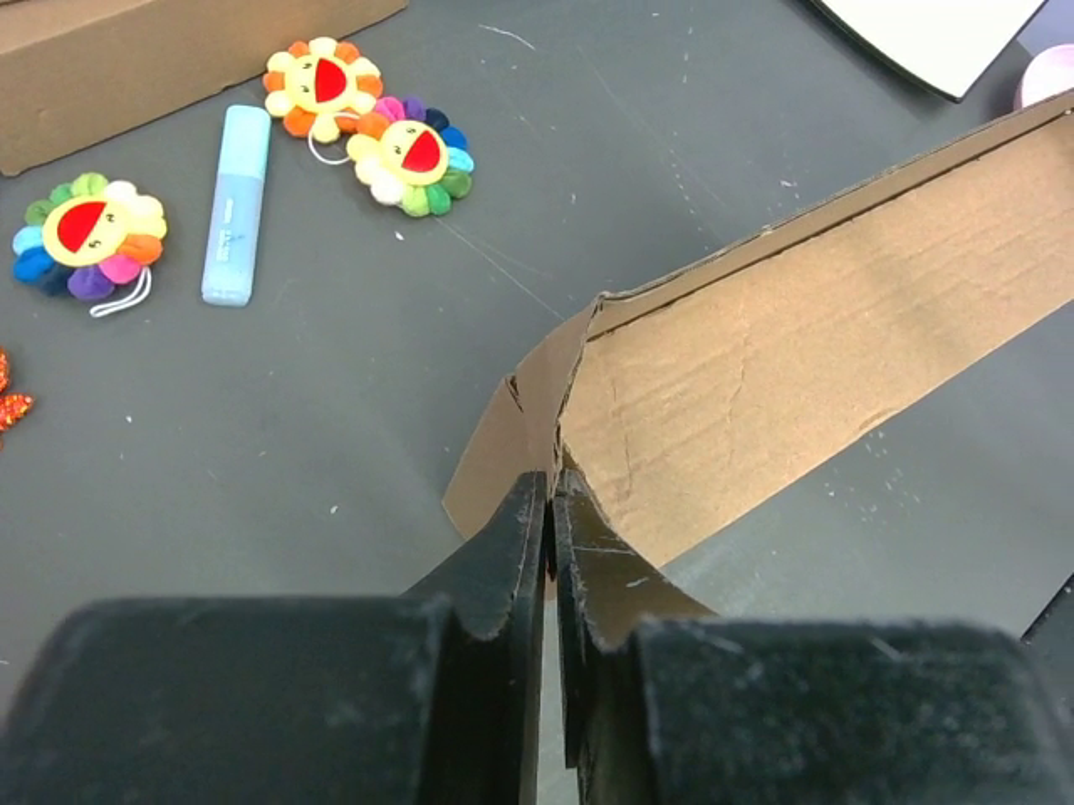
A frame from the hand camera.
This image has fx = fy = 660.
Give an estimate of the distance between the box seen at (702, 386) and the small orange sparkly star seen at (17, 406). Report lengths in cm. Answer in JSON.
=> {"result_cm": 30.8}
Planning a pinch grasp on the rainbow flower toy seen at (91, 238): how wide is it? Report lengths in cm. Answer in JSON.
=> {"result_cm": 7.0}
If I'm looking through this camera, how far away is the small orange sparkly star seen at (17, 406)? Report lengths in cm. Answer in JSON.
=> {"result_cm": 29.7}
